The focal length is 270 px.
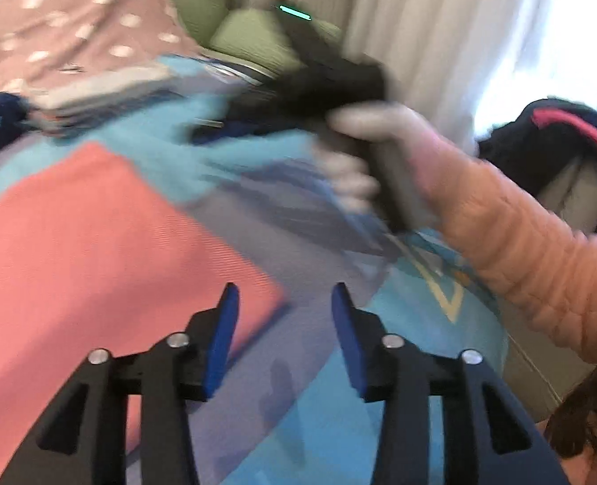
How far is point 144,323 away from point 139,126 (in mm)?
270

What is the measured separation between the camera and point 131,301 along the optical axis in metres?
0.154

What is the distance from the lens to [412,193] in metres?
0.213

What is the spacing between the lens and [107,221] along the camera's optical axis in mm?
182

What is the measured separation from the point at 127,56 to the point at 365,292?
102.4 centimetres

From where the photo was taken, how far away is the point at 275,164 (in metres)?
0.294

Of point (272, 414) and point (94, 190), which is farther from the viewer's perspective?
point (94, 190)

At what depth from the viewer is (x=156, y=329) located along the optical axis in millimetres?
148

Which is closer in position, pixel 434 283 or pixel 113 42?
pixel 434 283

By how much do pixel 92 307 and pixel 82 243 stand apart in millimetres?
59

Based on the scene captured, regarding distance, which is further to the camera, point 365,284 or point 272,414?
point 365,284

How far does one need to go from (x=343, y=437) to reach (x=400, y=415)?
114mm

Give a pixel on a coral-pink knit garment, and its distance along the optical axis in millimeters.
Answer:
(75, 266), 156 millimeters

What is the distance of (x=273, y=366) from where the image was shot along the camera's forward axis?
15.6 cm

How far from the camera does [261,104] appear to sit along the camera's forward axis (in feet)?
0.695

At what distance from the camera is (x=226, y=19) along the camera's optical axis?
0.944 meters

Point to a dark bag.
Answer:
[569,159]

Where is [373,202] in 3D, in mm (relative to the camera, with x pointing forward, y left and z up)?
(218, -62, 32)

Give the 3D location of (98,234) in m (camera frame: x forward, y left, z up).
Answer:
(0.175, 0.158, 0.003)
